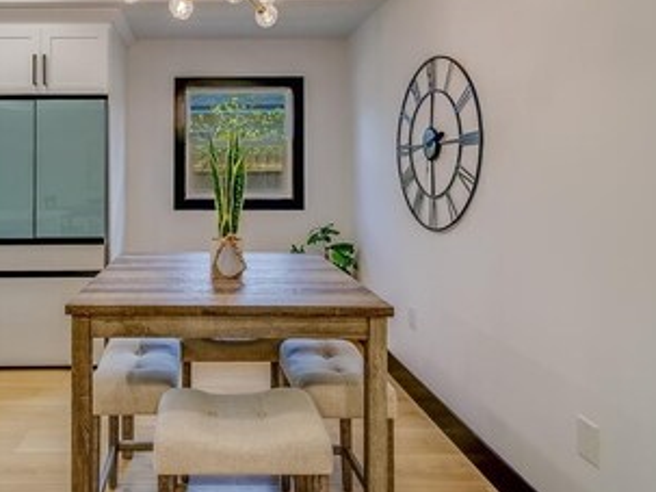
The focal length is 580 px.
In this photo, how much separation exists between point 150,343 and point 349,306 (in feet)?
3.11

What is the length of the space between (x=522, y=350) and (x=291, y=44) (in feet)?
10.0

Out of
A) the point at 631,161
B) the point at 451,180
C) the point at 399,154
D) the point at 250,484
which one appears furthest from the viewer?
the point at 399,154

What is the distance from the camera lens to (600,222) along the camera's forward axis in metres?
2.00

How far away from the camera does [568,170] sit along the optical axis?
2124mm

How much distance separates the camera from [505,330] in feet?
8.55

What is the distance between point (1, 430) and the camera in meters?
2.74

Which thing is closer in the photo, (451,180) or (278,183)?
(451,180)

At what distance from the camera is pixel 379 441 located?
177 centimetres

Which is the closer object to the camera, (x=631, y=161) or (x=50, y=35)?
(x=631, y=161)

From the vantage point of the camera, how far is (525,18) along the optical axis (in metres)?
2.26

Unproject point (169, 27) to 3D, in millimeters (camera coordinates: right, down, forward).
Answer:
(-1159, -1606, 3925)

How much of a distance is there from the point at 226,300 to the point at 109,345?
29.2 inches

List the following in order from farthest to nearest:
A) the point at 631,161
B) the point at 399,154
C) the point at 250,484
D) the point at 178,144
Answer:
the point at 178,144
the point at 399,154
the point at 250,484
the point at 631,161

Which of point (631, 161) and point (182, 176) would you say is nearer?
point (631, 161)

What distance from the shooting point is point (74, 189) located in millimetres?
3440

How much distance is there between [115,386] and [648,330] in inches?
60.6

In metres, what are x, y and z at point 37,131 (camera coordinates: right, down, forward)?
(-1.86, -0.72, 3.34)

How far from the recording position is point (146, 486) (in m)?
2.42

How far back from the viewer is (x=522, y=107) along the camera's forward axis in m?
2.34

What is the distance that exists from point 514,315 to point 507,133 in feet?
2.33

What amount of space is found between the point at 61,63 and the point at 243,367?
2286mm

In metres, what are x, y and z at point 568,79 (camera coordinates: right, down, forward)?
(0.77, -0.57, 2.07)
